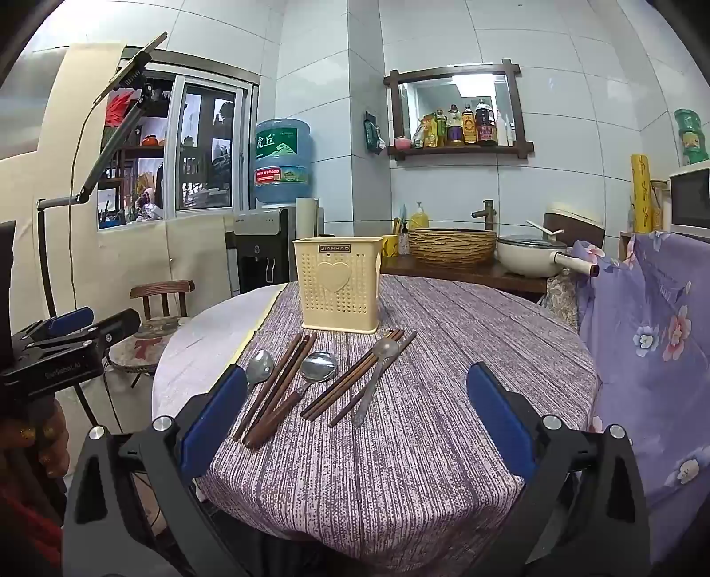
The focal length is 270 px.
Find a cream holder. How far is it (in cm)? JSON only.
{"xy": [340, 284], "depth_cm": 44.0}
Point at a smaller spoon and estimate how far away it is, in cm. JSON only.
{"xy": [385, 348], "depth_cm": 39.0}
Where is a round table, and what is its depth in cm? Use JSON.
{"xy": [444, 466], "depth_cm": 17.8}
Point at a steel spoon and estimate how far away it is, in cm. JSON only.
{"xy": [260, 367], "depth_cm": 32.5}
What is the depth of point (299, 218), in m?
1.03
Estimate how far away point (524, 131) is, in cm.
99.5
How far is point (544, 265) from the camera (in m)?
0.74
